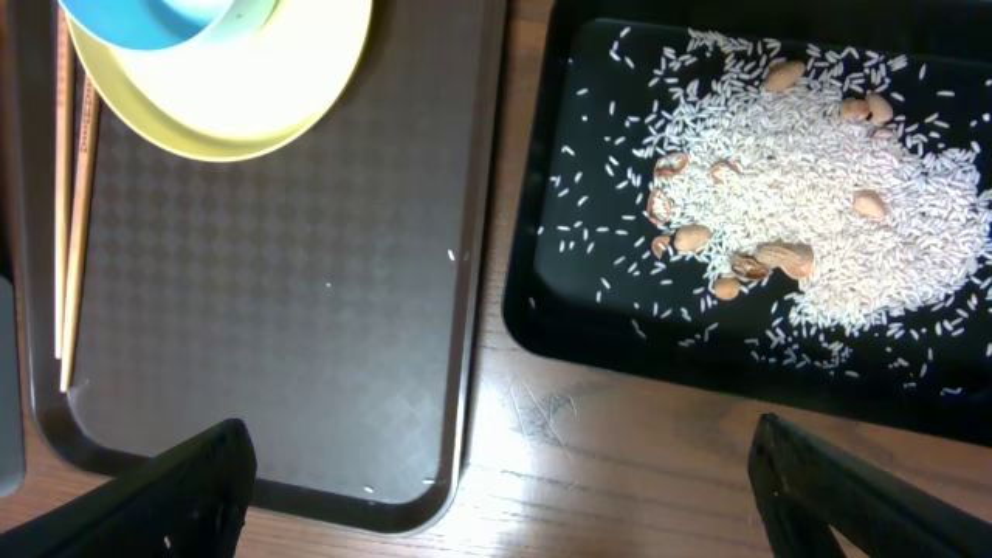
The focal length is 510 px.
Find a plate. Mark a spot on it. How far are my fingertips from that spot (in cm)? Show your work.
Where the fingertips would meet: pixel (490, 461), depth ≈ 9.5 cm
Plate: pixel (219, 99), depth ≈ 30.0 cm
Ahead = object depth - fingertip depth = 30.0 - 9.5 = 20.5 cm
Right of the fingertips ≈ -16.3 cm
Down from the fingertips ≈ -14.1 cm
Distance = √(ahead² + right² + down²) = √(20.5² + (-16.3)² + (-14.1)²) = 29.7 cm
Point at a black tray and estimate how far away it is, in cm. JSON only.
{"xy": [577, 330], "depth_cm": 28.9}
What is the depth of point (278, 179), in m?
0.305
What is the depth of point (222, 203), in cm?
31.3
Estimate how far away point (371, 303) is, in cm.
30.8
